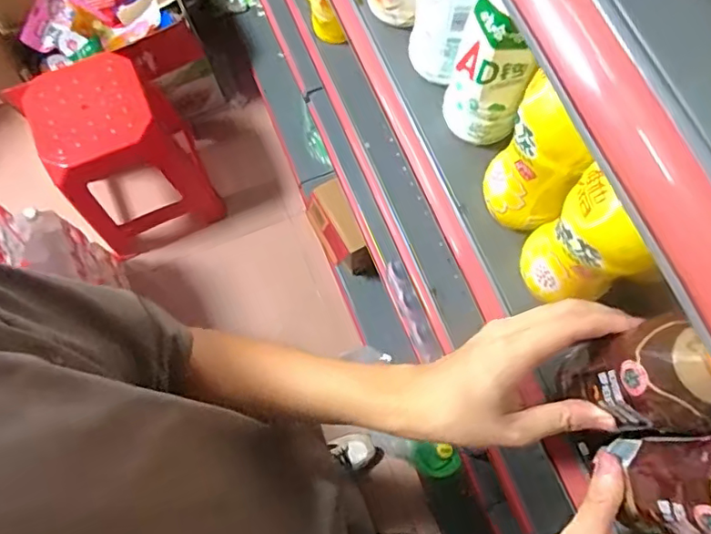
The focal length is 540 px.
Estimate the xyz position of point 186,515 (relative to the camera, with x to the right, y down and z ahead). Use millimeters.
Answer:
(-91, 133, 290)

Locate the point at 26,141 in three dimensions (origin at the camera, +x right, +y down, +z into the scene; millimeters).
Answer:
(-1126, -429, 1863)

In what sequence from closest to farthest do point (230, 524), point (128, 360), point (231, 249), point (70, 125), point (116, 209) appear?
point (230, 524), point (128, 360), point (70, 125), point (116, 209), point (231, 249)

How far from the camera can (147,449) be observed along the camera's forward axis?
289mm

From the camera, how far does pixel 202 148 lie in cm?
179.0

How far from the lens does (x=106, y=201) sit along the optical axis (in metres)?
1.57

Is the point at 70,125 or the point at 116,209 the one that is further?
the point at 116,209

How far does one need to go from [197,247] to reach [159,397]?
56.98 inches

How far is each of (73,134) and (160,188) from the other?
28.6 centimetres

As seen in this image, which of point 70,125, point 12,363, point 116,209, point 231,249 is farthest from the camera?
point 231,249

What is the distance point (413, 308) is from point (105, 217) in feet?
3.38

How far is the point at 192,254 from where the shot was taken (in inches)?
67.63

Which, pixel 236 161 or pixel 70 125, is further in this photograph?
pixel 236 161

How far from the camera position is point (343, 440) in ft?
4.78

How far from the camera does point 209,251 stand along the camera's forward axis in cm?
172.4

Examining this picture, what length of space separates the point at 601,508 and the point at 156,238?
5.005 ft

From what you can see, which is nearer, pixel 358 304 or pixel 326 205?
pixel 326 205

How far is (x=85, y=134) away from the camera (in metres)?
1.33

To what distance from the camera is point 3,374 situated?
257 mm

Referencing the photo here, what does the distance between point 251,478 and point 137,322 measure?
143 mm

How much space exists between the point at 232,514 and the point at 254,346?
0.14 meters

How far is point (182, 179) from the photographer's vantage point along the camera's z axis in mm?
1646

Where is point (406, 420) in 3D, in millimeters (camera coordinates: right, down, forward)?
(35, 106, 373)
